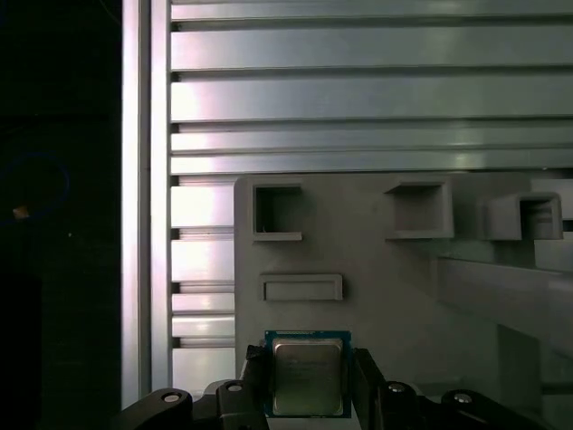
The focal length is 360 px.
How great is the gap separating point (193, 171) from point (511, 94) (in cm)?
24.9

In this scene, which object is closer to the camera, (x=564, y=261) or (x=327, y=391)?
(x=327, y=391)

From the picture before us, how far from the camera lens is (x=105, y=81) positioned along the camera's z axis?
115.1 centimetres

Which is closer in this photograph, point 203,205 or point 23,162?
point 203,205

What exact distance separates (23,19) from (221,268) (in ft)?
4.56

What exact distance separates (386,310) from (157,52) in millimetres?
258

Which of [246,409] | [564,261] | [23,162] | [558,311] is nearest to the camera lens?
[246,409]

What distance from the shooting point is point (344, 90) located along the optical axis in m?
0.27

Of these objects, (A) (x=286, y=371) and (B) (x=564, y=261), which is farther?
(B) (x=564, y=261)

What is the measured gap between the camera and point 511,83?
0.27m

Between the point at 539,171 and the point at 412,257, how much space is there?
0.12 m

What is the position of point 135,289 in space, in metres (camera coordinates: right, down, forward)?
(-0.111, 0.055, 0.262)

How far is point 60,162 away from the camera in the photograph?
114.1cm

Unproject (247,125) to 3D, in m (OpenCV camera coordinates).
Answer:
(-0.029, -0.068, 0.272)

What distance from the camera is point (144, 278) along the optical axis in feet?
0.87

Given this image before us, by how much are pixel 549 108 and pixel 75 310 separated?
1.26m

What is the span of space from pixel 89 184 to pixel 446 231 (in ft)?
3.86

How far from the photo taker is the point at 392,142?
10.60 inches

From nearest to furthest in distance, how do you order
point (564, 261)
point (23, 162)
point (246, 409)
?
point (246, 409) < point (564, 261) < point (23, 162)

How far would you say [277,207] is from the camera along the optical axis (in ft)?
0.85

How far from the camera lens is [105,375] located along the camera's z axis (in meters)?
1.09

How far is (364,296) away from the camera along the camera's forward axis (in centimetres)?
25.5

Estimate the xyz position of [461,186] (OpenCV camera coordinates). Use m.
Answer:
(0.128, -0.021, 0.260)
